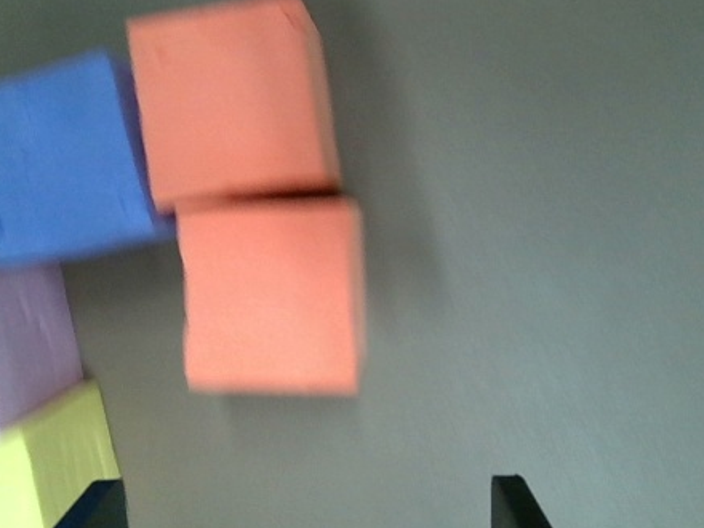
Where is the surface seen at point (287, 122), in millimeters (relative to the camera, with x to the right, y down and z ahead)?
(-21, -46, 201)

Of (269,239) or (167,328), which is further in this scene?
(167,328)

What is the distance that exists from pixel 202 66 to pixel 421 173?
0.327 feet

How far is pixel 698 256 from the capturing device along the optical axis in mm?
252

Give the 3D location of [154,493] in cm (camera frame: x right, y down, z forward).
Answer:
(-9.0, 10.5, 28.2)

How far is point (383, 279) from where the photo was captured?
0.864ft

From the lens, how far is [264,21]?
0.199m

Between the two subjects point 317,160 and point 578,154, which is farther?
point 578,154

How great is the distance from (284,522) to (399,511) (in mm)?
52

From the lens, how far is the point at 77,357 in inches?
10.92

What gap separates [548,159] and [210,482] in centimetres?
20.3

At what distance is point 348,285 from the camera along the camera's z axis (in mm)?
207

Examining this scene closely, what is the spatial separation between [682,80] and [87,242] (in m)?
0.235

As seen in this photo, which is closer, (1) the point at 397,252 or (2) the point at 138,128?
(2) the point at 138,128

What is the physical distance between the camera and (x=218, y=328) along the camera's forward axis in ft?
0.694

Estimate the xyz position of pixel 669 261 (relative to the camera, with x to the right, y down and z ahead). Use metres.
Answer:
(0.130, -0.001, 0.253)

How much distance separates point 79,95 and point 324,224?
0.307ft

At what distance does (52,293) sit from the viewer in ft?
0.872

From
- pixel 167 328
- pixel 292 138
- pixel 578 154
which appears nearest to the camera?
pixel 292 138

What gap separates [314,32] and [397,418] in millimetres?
162

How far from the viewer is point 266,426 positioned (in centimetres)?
27.4

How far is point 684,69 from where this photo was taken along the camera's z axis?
0.245 meters

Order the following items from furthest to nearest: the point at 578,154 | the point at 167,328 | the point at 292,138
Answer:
the point at 167,328
the point at 578,154
the point at 292,138
